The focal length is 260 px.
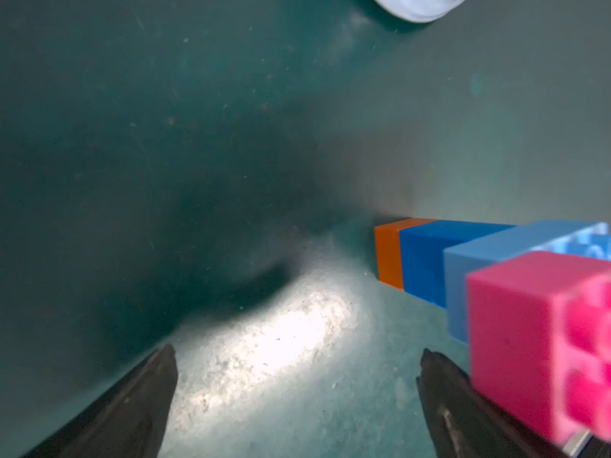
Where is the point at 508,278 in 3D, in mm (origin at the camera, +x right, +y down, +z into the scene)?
(49, 11, 64)

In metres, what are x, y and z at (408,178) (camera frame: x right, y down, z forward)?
(0.061, -0.029, 0.154)

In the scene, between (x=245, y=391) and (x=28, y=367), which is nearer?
(x=28, y=367)

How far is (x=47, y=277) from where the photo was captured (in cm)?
9.0

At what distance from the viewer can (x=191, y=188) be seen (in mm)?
107

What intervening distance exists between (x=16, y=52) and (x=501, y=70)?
0.850ft

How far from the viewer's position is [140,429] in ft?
0.26

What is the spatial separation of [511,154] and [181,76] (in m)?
0.22

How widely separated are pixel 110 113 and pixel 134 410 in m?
0.09

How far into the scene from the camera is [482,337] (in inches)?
2.64

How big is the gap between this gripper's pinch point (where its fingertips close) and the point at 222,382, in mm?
46

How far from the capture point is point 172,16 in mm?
99

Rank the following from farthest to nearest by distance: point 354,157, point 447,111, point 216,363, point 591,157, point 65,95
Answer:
1. point 591,157
2. point 447,111
3. point 354,157
4. point 216,363
5. point 65,95

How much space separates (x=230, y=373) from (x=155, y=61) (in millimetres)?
129

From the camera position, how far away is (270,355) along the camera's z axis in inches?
5.03

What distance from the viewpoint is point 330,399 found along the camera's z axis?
0.14 meters

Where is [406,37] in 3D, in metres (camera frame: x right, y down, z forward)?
(0.058, -0.102, 0.146)

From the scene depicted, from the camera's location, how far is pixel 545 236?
87mm

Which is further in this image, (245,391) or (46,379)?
(245,391)

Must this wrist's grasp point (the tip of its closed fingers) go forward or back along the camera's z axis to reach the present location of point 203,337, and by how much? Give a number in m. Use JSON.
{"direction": "forward", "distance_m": 0.017}

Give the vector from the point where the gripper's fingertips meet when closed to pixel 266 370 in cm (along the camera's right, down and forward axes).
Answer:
(-1.7, 1.7, 3.1)

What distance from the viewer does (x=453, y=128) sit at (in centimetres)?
16.6

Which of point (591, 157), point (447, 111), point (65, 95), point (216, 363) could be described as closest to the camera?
point (65, 95)

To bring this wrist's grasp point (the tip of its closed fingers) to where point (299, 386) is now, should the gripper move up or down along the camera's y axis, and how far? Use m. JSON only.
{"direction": "down", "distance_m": 0.029}

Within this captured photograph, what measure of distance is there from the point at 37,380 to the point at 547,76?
1.144 ft

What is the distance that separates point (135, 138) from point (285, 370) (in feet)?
0.39

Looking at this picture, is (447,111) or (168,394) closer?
(168,394)
